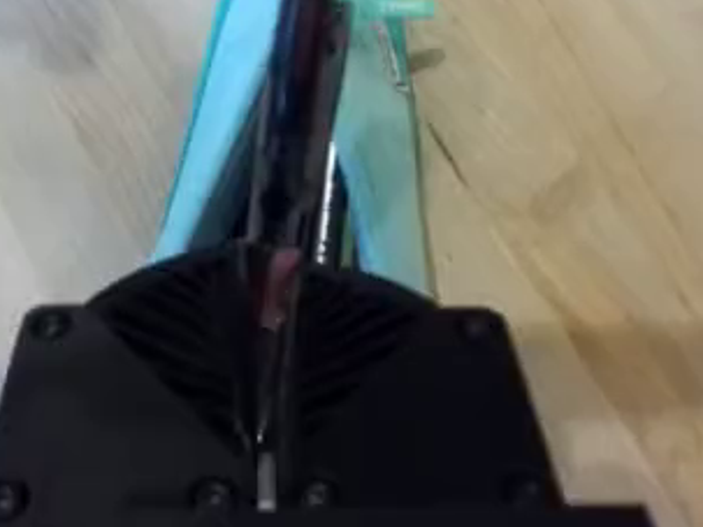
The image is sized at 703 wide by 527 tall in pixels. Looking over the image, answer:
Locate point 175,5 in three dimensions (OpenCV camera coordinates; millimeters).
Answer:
(-80, -117, 373)

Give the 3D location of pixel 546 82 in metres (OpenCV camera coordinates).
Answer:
(0.083, -0.078, 0.370)

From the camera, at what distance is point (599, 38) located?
0.37 m

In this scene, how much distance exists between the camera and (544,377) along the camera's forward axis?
364 mm

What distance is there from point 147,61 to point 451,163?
14.3 centimetres

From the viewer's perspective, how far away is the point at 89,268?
368 millimetres

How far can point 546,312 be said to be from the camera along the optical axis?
1.198ft

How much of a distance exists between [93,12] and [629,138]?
242 millimetres

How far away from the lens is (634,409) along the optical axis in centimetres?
36.3

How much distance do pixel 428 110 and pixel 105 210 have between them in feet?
0.49

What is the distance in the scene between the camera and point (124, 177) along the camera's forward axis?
0.37m

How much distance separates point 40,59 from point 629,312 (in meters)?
0.28

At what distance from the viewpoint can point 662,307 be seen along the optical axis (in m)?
0.36

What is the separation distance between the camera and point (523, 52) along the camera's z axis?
37.1cm

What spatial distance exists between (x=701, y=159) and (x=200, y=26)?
0.22 meters

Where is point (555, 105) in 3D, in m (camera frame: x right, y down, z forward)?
(0.086, -0.068, 0.369)

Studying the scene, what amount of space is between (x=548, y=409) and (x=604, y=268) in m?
0.06

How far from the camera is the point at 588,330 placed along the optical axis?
1.196 feet
